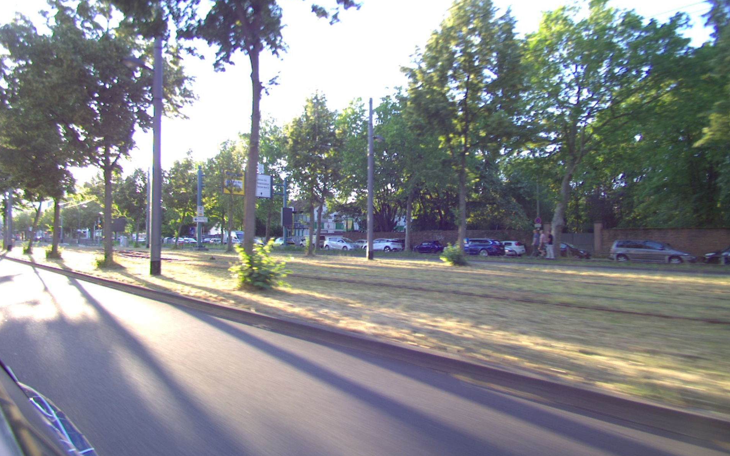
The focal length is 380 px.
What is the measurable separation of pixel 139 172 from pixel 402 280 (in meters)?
41.1

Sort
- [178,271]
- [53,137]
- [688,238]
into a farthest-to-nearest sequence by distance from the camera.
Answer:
[688,238], [53,137], [178,271]

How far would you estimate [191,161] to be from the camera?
122 ft

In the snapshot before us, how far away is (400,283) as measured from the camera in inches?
423

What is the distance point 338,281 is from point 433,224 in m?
38.3

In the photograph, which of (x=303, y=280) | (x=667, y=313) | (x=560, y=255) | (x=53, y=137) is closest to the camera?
(x=667, y=313)

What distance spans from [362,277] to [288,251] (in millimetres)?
26846

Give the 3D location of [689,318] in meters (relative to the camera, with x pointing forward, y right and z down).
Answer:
(6.45, 5.39, 1.46)

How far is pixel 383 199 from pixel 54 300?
41.3 meters

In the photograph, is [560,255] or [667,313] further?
[560,255]

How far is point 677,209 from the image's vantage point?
122 feet

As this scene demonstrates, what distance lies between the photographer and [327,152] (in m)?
22.6

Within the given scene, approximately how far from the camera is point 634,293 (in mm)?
9104

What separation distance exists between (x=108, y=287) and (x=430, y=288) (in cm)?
906

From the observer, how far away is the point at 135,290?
31.5ft

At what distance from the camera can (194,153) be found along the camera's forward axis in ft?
121

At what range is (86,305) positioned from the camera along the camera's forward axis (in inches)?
319

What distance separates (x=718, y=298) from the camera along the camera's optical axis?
8.57 metres

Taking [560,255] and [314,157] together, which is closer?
[314,157]

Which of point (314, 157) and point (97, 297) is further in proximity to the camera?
point (314, 157)

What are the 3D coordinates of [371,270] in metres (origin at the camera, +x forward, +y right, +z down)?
(15.44, 0.26, 1.65)

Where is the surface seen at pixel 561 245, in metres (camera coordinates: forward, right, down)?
(26.23, 13.32, 1.18)

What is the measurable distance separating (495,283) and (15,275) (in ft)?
55.7
